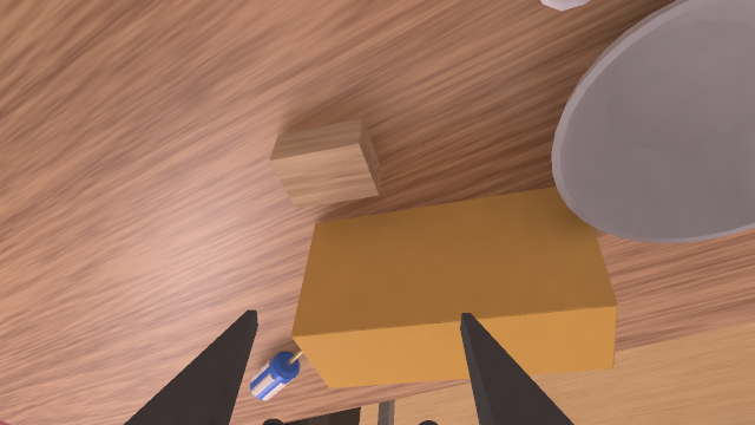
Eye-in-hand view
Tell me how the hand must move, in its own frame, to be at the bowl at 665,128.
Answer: Right: 0.123 m, up: 0.049 m, forward: 0.062 m.
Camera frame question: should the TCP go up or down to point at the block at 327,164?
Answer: Up.
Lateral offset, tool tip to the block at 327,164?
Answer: Left: 0.015 m.
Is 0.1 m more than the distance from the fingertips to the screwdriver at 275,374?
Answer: No.
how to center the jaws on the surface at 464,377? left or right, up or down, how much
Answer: Right: 0.046 m, down: 0.062 m.
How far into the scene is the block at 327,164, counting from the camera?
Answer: Around 0.215 m.
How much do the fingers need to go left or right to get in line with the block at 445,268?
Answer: Right: 0.036 m.
